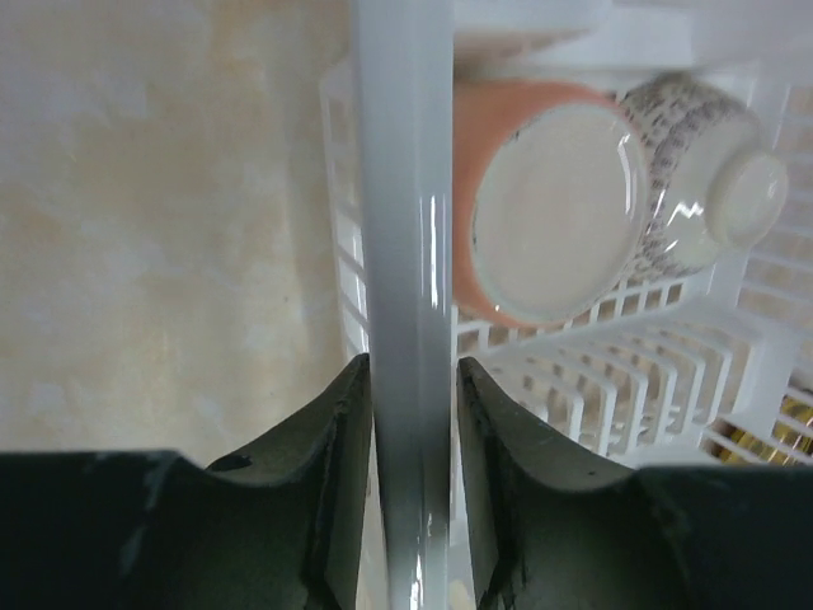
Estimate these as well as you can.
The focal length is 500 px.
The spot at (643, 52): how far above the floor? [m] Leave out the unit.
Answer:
0.046
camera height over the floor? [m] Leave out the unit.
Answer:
0.227
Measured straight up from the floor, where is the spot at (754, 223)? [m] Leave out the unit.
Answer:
0.071
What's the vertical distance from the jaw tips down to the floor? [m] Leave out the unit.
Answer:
0.107
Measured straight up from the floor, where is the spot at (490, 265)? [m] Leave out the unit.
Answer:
0.102
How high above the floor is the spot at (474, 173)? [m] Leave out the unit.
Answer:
0.100
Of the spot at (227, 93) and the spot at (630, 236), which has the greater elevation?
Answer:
spot at (630, 236)
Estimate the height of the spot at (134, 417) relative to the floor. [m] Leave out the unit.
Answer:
0.000
